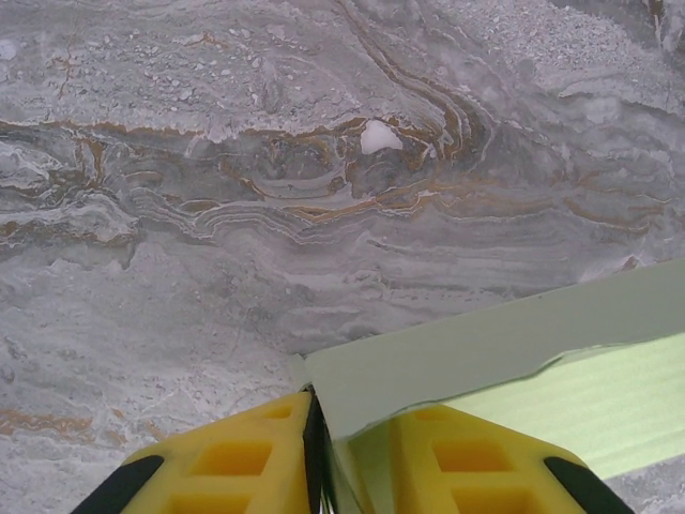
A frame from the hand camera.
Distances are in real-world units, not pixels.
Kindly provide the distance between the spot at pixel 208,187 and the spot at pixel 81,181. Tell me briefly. Somewhere around 2.2 inches.
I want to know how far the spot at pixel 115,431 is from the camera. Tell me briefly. 6.9 inches or so.
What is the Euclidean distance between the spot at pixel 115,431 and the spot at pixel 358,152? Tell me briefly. Close to 6.6 inches.
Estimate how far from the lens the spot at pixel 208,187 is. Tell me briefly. Depth: 7.8 inches.
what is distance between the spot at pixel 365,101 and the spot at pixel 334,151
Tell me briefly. Roughly 1.3 inches.
